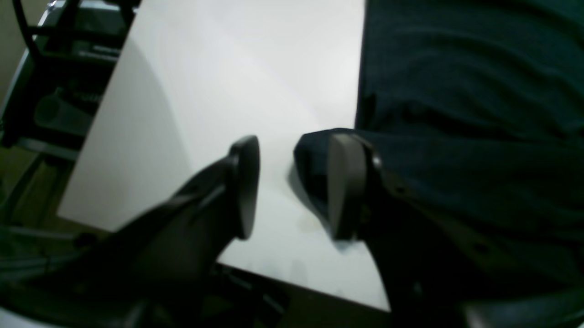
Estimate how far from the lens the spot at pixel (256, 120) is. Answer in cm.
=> 23.4 centimetres
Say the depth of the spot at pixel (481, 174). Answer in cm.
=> 19.1 centimetres
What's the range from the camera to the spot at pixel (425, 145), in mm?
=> 201 millimetres
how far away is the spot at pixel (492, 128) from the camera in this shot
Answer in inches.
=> 7.9 inches
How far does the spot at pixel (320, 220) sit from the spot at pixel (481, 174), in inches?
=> 5.1 inches
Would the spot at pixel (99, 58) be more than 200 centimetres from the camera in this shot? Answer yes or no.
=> no
